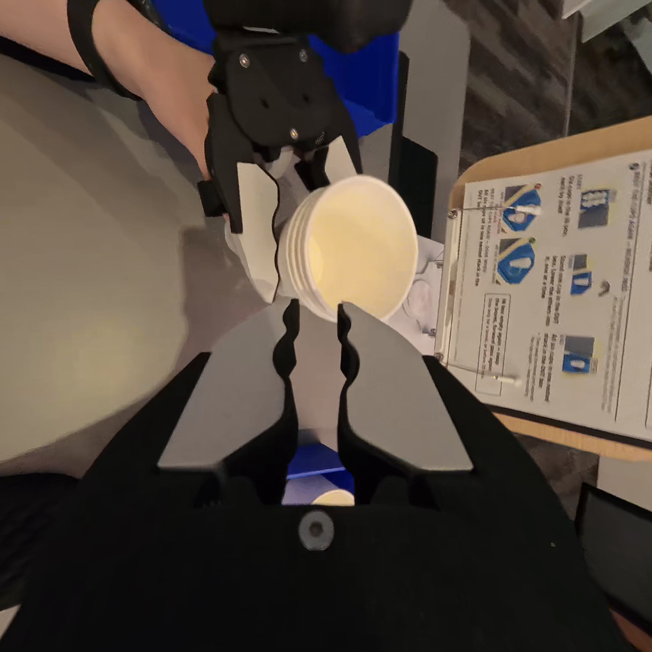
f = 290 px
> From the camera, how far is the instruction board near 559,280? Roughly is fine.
roughly 13 inches
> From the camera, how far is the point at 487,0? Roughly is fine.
roughly 70 inches
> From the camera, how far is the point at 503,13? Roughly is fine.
roughly 74 inches
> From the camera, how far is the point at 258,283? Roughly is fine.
roughly 8 inches
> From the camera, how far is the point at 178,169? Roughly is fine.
roughly 14 inches
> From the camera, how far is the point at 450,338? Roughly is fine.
roughly 16 inches
